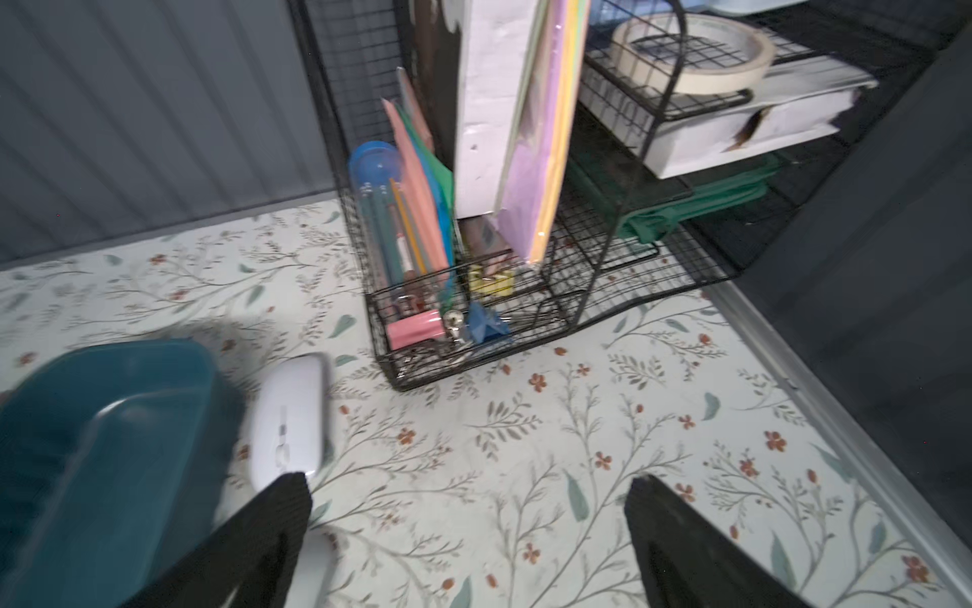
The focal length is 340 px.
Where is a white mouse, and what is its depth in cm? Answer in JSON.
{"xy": [288, 421], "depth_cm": 28.9}
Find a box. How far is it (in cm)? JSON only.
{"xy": [105, 448], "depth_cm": 30.0}
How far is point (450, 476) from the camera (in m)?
0.28
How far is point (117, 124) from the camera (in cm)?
38.1
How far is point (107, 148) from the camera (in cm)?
39.4
